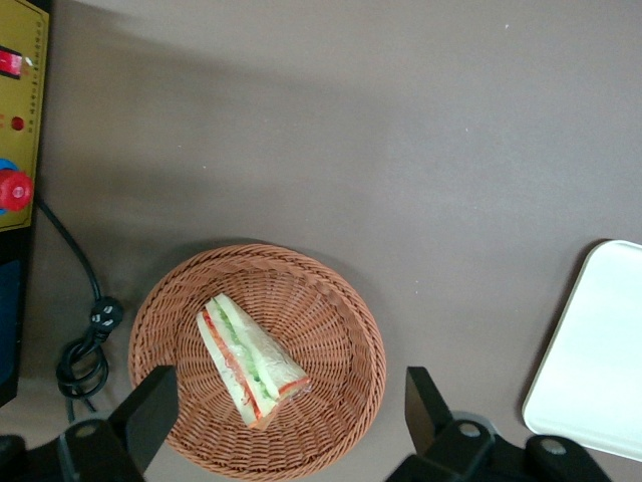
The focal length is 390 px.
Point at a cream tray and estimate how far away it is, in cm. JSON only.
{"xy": [598, 352], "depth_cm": 48.8}
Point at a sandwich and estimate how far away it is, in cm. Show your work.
Location: (251, 356)
Opposite edges: (221, 377), (268, 335)
Size in the image = sqrt((268 - 221)^2 + (377 - 335)^2) = 63 px
Real size: about 7.0 cm
Depth = focal length * real size / size in the image = 390 * 7.0 / 63 = 43.3 cm
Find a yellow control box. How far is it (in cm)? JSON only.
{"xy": [21, 121], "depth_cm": 39.9}
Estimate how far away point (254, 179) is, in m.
0.456
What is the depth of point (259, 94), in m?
0.438
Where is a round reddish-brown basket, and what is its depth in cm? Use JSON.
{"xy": [332, 301], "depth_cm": 46.4}
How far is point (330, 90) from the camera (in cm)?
43.7
